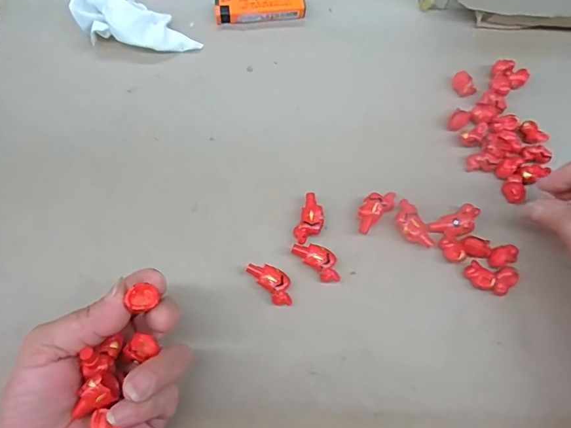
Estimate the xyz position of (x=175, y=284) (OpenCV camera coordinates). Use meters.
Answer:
(-0.079, 0.050, 0.303)

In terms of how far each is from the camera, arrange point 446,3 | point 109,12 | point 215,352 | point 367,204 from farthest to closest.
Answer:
point 446,3
point 109,12
point 367,204
point 215,352

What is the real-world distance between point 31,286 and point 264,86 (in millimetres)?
241

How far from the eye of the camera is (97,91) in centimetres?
34.5

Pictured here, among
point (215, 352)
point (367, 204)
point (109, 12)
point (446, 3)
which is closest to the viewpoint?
point (215, 352)

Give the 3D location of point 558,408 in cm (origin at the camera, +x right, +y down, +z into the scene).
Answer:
(18.4, 13.2, 31.1)

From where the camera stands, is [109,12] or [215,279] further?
[109,12]

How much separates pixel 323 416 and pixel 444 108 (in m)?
0.257

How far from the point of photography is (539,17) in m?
0.395

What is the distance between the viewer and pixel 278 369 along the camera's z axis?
0.978 ft

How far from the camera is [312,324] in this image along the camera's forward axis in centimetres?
30.7

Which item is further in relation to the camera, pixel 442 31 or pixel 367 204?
pixel 442 31

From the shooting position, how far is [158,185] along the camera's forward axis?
332mm

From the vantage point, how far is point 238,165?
34.2 centimetres

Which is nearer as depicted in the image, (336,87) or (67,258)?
(67,258)

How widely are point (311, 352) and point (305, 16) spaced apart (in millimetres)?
294

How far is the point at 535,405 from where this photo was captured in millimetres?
308

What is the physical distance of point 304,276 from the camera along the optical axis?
316 mm

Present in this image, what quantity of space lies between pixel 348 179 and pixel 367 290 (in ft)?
0.281

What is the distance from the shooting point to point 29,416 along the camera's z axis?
211mm

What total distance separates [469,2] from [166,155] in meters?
0.296

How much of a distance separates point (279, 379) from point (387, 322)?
0.085 m

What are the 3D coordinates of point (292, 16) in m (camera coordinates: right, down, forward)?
(0.005, -0.179, 0.397)
